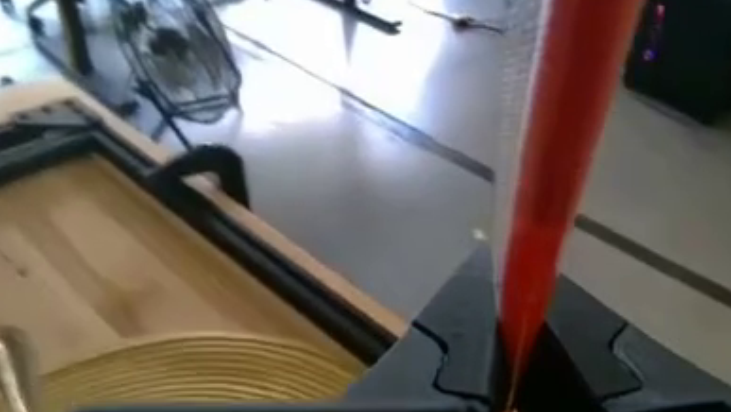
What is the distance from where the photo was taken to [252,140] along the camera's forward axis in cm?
211.4

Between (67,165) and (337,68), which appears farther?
(337,68)

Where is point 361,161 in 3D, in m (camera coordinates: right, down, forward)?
(-0.006, -0.148, 2.044)

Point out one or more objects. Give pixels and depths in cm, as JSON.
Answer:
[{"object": "thin red utensil", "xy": [580, 51], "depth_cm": 5.1}]

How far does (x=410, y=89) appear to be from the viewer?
8.144 feet

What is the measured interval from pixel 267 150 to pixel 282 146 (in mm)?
54

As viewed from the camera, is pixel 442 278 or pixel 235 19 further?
pixel 235 19

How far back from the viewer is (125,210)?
1.767ft

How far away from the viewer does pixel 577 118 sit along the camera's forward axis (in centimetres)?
5.5

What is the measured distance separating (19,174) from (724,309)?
163.9 centimetres

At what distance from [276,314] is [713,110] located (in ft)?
8.066

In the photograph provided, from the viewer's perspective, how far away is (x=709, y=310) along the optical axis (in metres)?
1.557

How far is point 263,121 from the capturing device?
2.221 meters

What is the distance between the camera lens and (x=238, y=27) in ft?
9.496

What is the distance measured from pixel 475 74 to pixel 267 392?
2.394 meters

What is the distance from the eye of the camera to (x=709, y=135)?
2.307 meters

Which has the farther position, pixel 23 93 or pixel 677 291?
pixel 677 291

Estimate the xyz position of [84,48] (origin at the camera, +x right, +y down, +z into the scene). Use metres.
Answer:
(-1.019, -0.581, 2.353)
